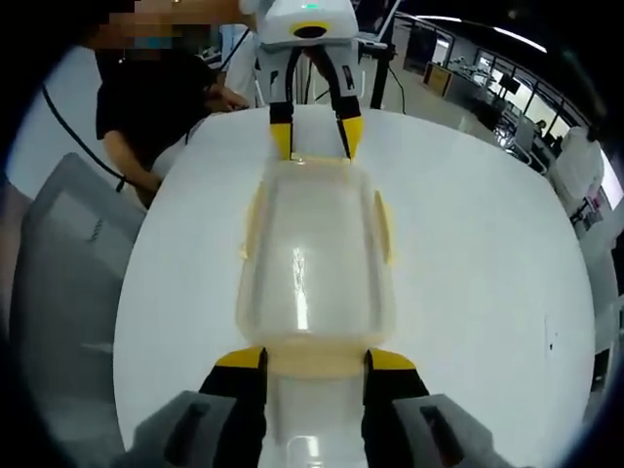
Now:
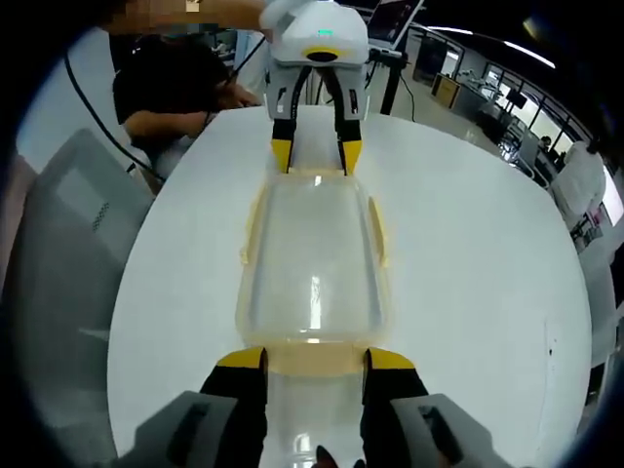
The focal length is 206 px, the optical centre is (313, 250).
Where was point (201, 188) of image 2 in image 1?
[197, 191]
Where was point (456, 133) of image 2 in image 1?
[450, 123]
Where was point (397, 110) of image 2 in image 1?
[387, 104]
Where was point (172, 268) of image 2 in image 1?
[172, 273]
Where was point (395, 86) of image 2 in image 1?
[383, 79]
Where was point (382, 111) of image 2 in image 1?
[372, 105]
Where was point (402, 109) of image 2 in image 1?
[392, 102]
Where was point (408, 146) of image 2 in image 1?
[402, 139]
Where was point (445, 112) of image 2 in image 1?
[438, 100]
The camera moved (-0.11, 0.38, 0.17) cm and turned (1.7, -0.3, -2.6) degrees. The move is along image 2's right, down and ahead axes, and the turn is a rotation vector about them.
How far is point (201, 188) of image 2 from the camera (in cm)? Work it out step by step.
Match in image 1: (197, 191)
Lens distortion: too large to triangulate
Estimated depth ≈ 21.9 cm
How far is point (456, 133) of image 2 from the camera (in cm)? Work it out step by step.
Match in image 1: (450, 123)
Lens distortion: too large to triangulate
Estimated depth ≈ 210.9 cm
